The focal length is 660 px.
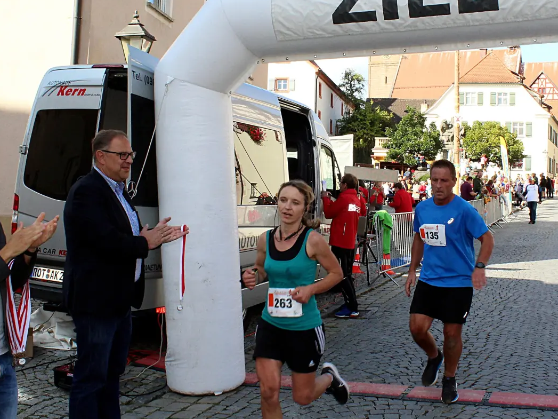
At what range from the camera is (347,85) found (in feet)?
203

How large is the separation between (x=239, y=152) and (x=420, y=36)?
2.93m

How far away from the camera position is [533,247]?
54.0 feet

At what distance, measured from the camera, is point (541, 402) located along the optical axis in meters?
4.84

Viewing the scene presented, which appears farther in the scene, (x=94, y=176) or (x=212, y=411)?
(x=212, y=411)

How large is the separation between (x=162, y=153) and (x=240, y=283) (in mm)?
1429

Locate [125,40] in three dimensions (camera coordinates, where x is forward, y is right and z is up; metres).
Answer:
(9.45, -2.16, 2.38)

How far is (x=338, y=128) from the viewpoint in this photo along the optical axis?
5847cm

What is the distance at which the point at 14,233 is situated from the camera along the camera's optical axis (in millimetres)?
2882

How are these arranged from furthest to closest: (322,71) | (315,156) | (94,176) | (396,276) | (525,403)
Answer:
(322,71) > (396,276) > (315,156) > (525,403) > (94,176)

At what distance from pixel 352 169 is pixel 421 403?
225 inches

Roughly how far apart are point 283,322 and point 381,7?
2342mm

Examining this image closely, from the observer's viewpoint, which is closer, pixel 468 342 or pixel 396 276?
pixel 468 342

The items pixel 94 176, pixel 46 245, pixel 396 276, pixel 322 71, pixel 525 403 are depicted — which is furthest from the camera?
pixel 322 71

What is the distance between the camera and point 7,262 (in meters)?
2.86

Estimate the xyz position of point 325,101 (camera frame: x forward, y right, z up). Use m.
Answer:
(54.56, 3.91, 8.95)

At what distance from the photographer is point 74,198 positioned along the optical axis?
3790 mm

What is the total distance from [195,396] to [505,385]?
252cm

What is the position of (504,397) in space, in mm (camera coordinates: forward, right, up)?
(4976, 1728, -1443)

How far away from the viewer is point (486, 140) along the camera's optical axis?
2238 inches

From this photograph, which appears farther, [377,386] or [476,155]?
[476,155]

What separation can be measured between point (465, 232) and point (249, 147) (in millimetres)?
3034

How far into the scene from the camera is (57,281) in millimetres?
6218
